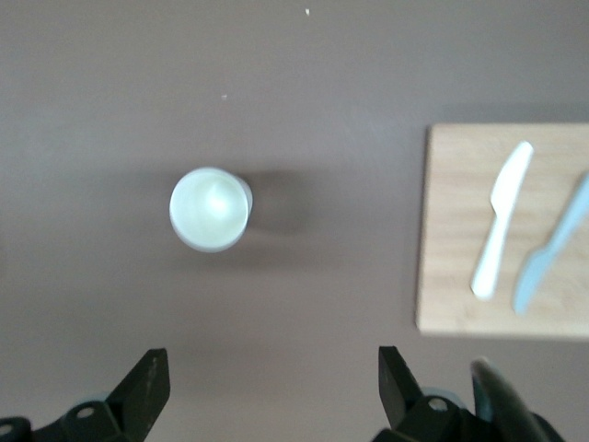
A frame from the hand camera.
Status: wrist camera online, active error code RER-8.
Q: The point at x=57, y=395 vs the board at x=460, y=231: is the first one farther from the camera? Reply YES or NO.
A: YES
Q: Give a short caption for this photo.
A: Tabletop items seen from a gripper
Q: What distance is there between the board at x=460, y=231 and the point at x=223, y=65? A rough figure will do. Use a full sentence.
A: distance from the board at x=460, y=231 to the point at x=223, y=65 is roughly 320 mm
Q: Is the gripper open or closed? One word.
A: Open
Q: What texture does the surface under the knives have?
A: Light wood grain
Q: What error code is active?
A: The active error code is RER-8.
